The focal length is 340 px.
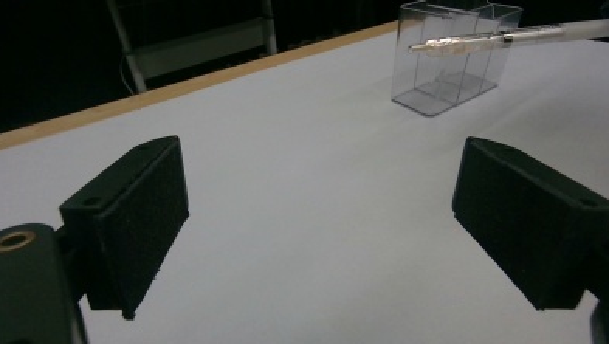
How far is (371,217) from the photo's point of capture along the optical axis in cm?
25.1

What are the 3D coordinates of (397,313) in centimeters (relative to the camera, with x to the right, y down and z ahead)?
(5.2, 8.0, 19.1)

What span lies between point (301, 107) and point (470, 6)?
0.22 meters

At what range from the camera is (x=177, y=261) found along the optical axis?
0.747ft

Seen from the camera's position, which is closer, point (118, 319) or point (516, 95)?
point (118, 319)

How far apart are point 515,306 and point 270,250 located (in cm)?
15.0

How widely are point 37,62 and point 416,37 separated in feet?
5.92

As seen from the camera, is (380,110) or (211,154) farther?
(380,110)

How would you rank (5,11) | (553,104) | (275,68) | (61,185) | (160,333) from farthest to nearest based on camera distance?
(5,11)
(275,68)
(553,104)
(61,185)
(160,333)

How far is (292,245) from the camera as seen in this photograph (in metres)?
0.23

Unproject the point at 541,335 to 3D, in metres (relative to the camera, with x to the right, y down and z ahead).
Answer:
(0.124, 0.085, 0.177)

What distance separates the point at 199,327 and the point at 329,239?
9.9 centimetres

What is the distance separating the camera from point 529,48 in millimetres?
515

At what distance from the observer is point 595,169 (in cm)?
28.0

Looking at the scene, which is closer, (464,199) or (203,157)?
(464,199)

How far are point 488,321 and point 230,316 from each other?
144mm

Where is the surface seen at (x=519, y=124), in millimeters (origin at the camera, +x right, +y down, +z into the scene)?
(217, -48, 342)

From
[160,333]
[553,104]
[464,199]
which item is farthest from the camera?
[553,104]

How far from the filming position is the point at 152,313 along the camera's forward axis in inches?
7.75

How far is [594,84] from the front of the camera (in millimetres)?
403

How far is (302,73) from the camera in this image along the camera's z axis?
479mm

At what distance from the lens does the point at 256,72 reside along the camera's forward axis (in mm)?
495

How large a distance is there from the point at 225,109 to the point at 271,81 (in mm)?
90
